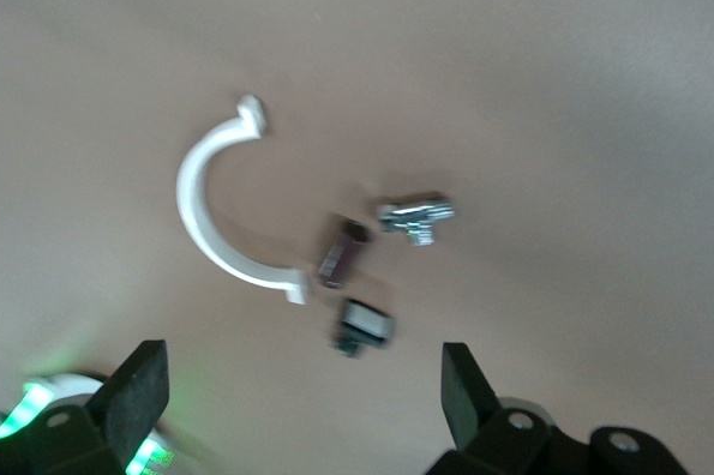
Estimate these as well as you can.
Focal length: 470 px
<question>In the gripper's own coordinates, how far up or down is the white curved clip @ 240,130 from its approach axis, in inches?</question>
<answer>Move 3.7 inches up.</answer>
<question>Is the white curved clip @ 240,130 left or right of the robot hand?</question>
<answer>Left, as far as I can tell.</answer>
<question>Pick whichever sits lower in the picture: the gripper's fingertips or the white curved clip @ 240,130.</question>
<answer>In the picture, the gripper's fingertips appear lower than the white curved clip @ 240,130.</answer>
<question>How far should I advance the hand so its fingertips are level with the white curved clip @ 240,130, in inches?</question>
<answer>It's 9.0 inches.</answer>
